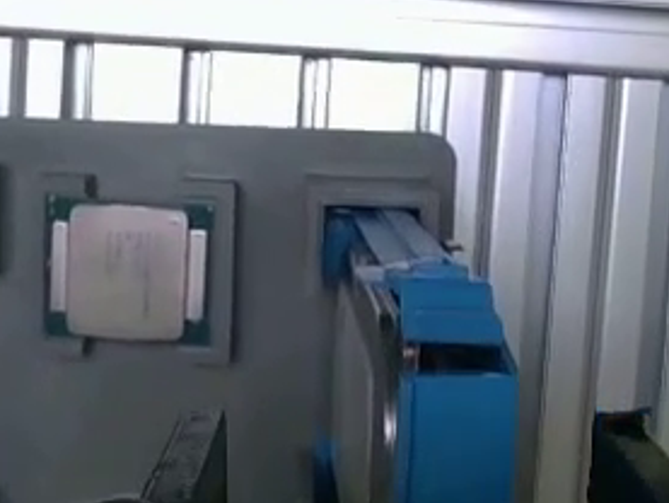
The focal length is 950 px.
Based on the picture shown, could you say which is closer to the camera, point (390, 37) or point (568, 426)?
point (390, 37)

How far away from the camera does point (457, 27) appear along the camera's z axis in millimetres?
307

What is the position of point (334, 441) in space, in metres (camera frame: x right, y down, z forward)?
(0.000, 0.059, 0.307)

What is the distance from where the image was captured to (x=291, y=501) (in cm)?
32.7

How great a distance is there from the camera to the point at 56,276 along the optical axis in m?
0.300

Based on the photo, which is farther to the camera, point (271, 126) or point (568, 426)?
point (568, 426)

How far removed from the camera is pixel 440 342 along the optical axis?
0.540ft

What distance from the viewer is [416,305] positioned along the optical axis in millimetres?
173

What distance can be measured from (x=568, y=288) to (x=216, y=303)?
11.8 cm

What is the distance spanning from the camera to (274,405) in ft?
1.050

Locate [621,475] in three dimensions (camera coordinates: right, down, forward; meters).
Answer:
(0.037, 0.029, 0.127)

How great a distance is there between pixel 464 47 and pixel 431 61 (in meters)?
0.012

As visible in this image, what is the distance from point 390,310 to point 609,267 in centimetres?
16.5

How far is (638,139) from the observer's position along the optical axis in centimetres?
31.4

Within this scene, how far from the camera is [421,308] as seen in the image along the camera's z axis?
17.2cm

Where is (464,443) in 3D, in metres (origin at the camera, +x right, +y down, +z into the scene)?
(0.022, 0.032, 0.163)

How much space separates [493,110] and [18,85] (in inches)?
6.25

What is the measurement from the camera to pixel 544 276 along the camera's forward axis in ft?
1.058

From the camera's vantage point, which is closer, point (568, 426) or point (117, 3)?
point (117, 3)

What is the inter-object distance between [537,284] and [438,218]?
1.78 inches

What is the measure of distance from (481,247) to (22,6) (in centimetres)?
17.3
